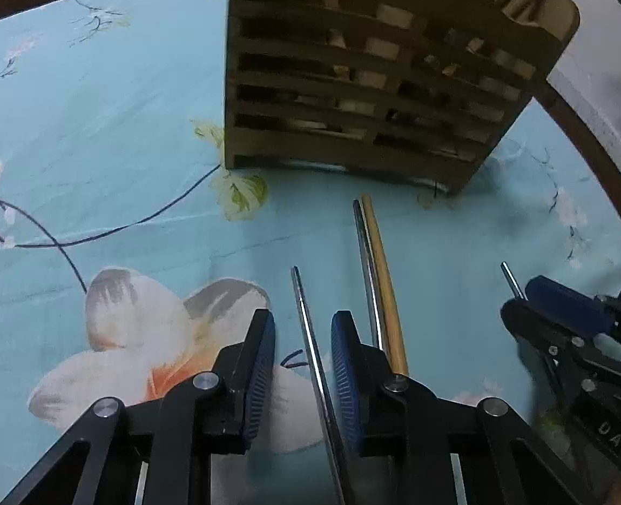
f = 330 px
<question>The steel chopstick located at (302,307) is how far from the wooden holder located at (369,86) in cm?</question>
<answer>9.6</answer>
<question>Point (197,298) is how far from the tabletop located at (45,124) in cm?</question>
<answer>15.8</answer>
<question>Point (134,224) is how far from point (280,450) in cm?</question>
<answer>11.1</answer>
